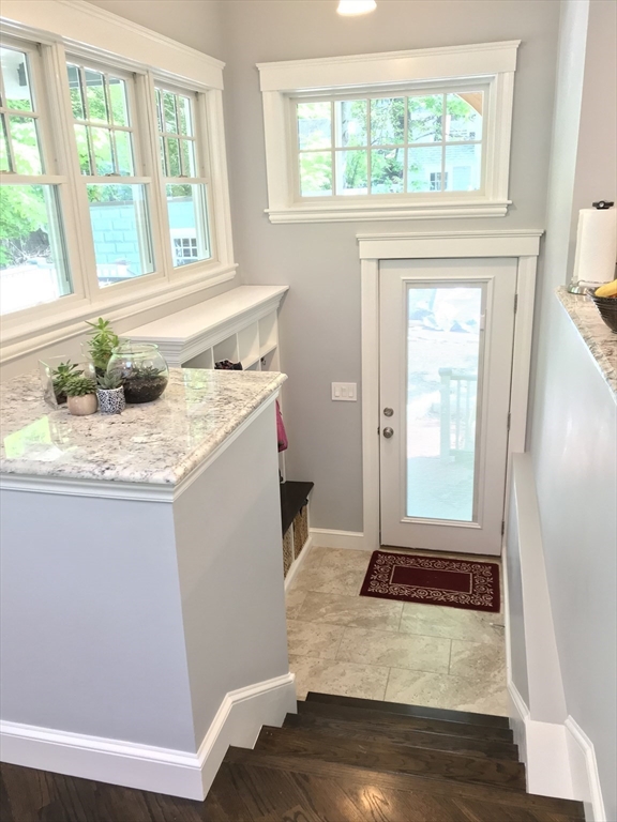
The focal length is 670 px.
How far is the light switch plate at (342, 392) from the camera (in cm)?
449.5
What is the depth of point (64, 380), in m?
1.895
